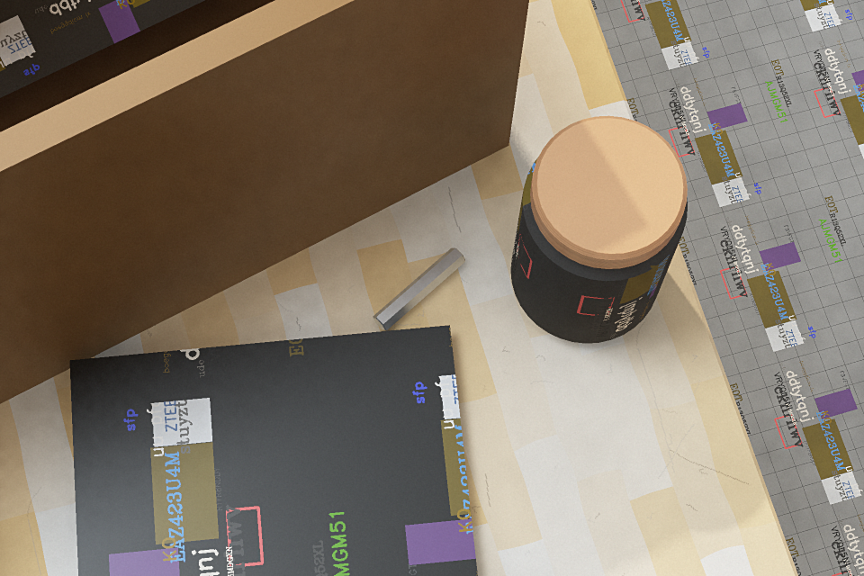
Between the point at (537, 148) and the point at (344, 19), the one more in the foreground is the point at (344, 19).
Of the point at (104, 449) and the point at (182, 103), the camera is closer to the point at (182, 103).
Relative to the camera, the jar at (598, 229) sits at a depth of 0.759m.
